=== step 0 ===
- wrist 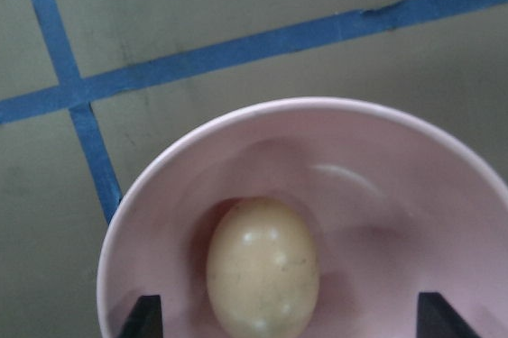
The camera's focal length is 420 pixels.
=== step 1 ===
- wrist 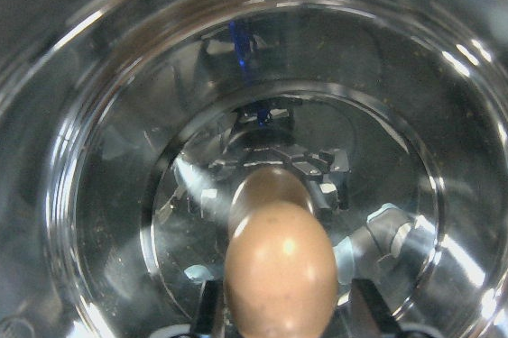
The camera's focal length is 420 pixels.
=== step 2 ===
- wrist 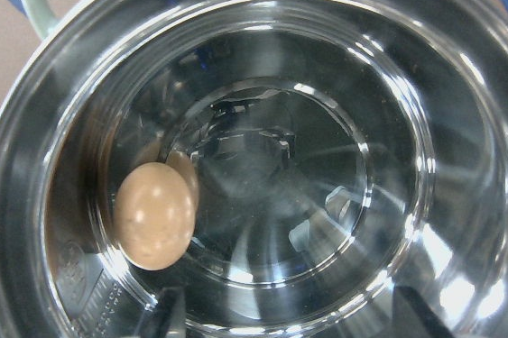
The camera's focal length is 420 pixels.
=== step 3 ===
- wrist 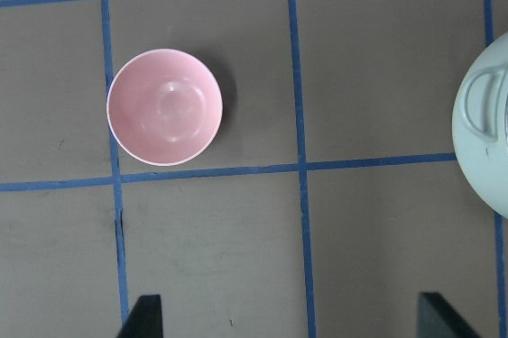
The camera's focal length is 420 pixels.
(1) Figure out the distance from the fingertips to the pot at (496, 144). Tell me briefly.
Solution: Around 34.1 centimeters, I'd say.
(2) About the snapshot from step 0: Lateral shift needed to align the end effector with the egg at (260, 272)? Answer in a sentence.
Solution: I'd say 1.0 centimeters left.
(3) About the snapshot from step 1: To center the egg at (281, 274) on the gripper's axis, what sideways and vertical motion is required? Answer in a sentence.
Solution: Correction is 0.4 centimeters left and 2.3 centimeters up.
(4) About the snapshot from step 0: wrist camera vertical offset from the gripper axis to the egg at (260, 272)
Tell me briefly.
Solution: Should be 1.6 centimeters up.
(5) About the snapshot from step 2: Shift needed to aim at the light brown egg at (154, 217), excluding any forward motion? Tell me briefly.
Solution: 6.7 centimeters left and 1.6 centimeters up, then it's aligned.
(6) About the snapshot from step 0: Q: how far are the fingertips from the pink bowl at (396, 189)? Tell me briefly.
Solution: About 6.0 centimeters from the pink bowl at (396, 189).
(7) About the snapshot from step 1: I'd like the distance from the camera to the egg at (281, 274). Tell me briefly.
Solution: 13.0 centimeters.
